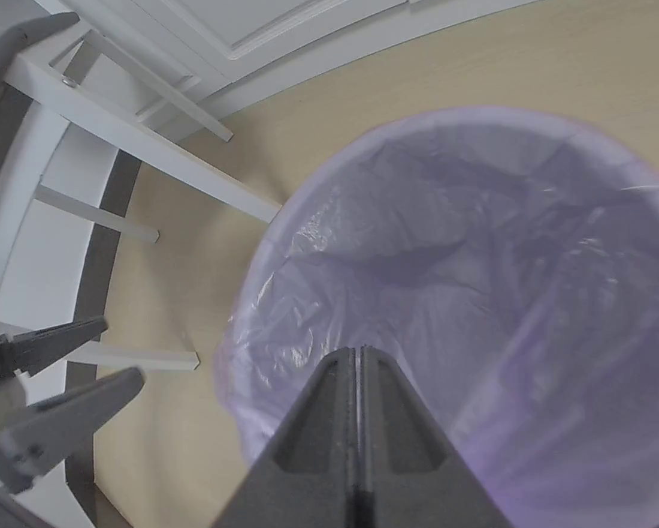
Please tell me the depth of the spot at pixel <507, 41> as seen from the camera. Its depth is about 35.2 cm.
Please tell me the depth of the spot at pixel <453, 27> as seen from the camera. Its depth is about 40.8 cm.
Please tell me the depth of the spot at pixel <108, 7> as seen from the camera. Its depth is about 36.7 cm.
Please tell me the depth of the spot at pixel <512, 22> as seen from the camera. Its depth is about 34.8 cm.
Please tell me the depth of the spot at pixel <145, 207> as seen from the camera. Its depth is about 84.9 cm.
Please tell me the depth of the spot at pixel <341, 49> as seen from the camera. Its depth is about 48.9 cm.
